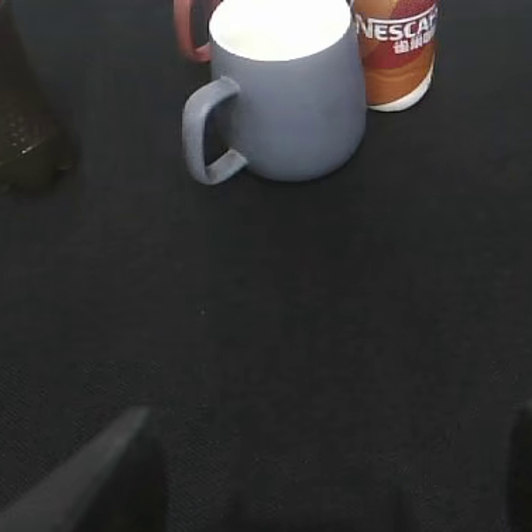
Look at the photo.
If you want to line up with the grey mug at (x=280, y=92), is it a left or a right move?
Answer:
left
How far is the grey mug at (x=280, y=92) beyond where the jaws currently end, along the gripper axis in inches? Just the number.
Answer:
8.1
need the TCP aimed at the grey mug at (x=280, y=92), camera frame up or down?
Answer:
up
